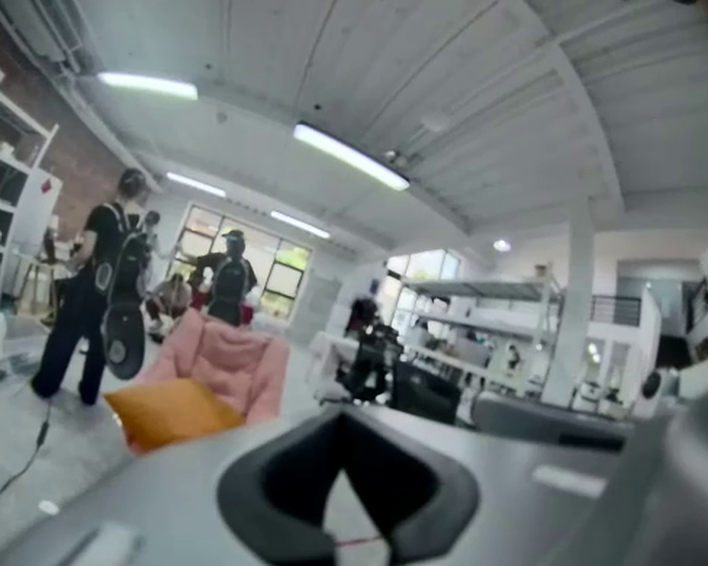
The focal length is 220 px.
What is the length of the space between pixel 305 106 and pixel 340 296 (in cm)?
446.4

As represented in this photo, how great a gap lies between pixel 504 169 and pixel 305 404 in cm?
317.7

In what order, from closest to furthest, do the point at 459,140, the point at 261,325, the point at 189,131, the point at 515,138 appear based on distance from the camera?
1. the point at 515,138
2. the point at 459,140
3. the point at 189,131
4. the point at 261,325

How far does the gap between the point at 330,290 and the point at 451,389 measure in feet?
15.713

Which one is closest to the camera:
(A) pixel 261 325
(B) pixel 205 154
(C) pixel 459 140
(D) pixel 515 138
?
(D) pixel 515 138

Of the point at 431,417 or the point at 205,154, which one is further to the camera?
the point at 205,154

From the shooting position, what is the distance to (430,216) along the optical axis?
3134mm

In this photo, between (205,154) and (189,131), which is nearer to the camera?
(189,131)

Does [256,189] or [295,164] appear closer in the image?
[295,164]

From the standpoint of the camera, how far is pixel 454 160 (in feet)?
6.393

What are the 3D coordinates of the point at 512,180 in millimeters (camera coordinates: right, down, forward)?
(1596, -1042, 1860)

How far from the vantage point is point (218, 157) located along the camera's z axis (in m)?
2.891

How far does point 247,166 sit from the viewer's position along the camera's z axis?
3031 mm

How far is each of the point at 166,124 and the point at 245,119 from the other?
145.5 centimetres

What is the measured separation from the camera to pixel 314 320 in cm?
542.3

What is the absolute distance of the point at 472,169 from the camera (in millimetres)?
1965

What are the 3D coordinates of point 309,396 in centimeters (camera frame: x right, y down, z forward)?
(-52.7, 138.4, 240.6)

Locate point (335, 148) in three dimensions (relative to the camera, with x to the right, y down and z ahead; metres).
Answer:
(-0.148, -1.209, 1.807)

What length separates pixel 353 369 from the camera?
82.61 inches

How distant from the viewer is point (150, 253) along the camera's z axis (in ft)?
3.255

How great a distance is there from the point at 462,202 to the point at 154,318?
4351 millimetres

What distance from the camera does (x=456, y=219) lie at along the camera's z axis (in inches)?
108.56

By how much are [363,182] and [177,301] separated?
292.6 cm
